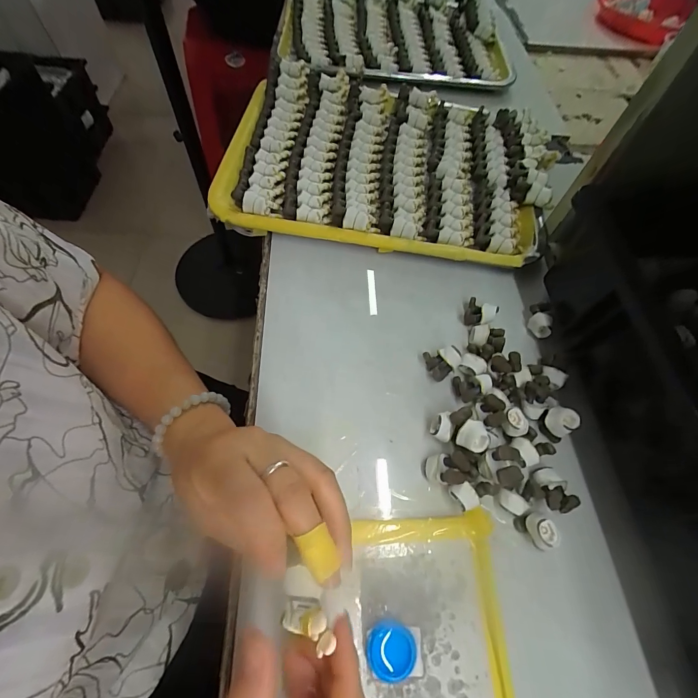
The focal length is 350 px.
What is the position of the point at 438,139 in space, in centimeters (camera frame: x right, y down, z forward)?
(10.7, -25.0, 42.1)

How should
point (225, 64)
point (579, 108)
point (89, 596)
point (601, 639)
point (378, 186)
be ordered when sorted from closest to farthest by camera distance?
1. point (89, 596)
2. point (601, 639)
3. point (378, 186)
4. point (579, 108)
5. point (225, 64)

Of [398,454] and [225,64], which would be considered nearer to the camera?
[398,454]

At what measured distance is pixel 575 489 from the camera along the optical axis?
0.851 ft

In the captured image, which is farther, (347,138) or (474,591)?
(347,138)

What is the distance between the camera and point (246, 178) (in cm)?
37.8

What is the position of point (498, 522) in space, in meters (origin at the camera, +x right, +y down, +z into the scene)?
(0.109, 0.126, 0.256)

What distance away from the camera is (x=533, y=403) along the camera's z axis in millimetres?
282

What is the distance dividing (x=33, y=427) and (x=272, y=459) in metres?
0.121

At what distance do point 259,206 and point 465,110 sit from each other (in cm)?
30.3

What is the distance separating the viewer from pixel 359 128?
417 mm

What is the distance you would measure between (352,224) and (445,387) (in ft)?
0.595

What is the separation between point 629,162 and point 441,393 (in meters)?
0.241

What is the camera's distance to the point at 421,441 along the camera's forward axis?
0.918 feet

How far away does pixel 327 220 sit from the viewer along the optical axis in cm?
37.0

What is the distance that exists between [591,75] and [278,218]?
0.602 m

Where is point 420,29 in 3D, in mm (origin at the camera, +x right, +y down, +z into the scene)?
(112, -503, 555)

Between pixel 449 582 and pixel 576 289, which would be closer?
pixel 449 582

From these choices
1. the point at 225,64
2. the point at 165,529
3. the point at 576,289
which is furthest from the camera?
the point at 225,64

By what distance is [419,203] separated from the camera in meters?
0.374

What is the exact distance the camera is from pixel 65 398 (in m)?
0.202

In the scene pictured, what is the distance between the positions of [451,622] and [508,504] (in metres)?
0.084

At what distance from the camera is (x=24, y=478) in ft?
0.563
